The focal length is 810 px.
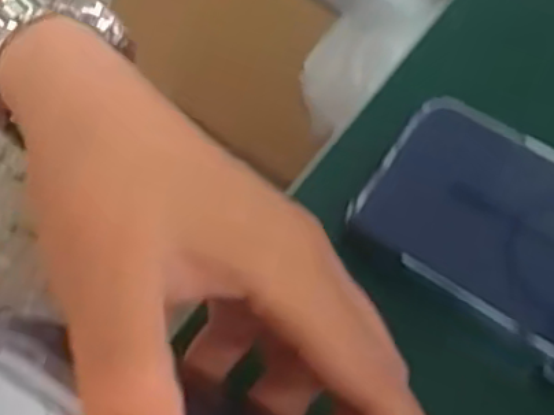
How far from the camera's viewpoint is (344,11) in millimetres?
744

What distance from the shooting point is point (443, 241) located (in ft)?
1.115

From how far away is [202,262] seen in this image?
204 mm

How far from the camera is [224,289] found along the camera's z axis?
207mm

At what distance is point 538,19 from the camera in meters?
0.672

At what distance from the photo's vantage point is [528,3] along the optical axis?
677 millimetres

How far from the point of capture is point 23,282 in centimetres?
109.1

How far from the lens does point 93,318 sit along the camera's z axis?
0.604 feet

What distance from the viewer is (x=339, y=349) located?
8.38 inches
